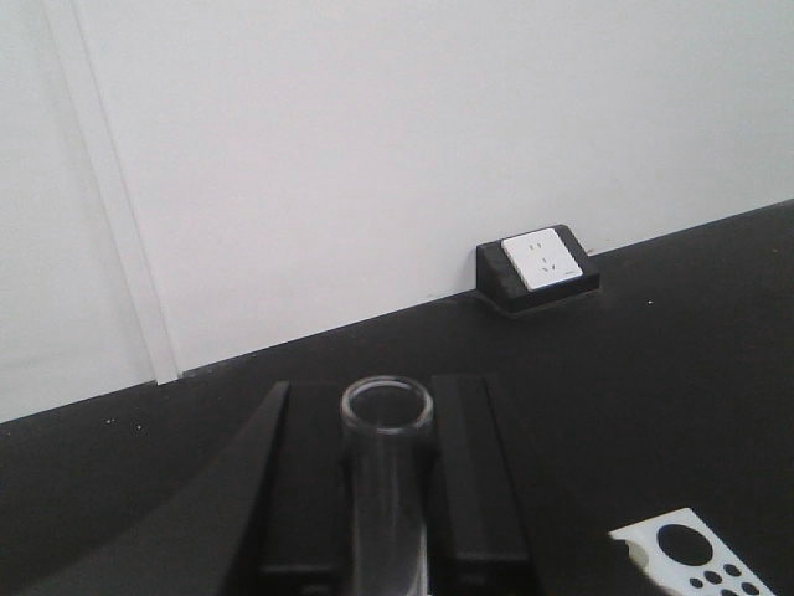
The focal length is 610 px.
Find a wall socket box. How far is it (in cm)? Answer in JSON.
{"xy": [539, 267], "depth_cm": 82.7}
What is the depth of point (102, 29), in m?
0.576
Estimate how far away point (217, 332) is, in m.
0.746
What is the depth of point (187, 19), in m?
0.603
